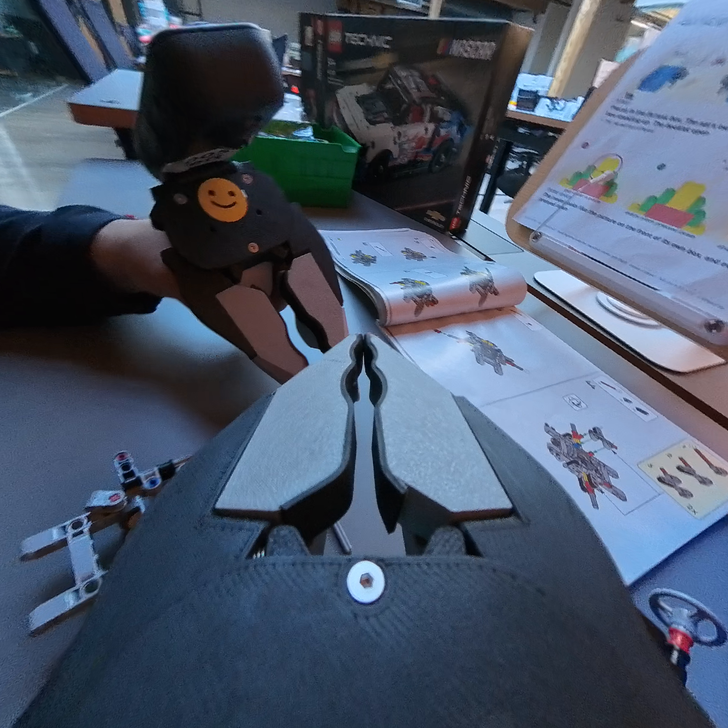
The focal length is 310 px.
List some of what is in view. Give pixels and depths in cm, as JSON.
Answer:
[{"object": "printed sheet", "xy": [638, 174], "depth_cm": 33.6}, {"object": "green bin", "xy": [306, 166], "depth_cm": 53.2}, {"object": "toy box", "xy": [415, 114], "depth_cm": 52.8}]

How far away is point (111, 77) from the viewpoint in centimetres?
96.7

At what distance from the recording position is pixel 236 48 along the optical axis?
0.352 feet

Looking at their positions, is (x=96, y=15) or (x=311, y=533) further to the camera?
(x=96, y=15)

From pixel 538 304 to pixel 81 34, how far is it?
1568 mm

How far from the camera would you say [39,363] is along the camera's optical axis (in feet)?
0.799

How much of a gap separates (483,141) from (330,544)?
0.574 metres

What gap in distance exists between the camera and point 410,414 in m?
0.089

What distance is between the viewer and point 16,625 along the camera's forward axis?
0.450ft

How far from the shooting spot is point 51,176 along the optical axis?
2.537m

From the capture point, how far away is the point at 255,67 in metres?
0.112

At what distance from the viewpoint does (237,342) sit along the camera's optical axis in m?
0.178

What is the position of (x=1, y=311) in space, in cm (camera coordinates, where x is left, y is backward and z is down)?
(29.6, -25.7, -4.3)

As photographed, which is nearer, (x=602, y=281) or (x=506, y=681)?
(x=506, y=681)

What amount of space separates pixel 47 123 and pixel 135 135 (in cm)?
571.1

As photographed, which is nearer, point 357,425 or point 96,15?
point 357,425

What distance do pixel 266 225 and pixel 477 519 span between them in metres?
0.188

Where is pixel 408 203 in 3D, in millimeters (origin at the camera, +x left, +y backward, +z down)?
(-86, -603, -308)
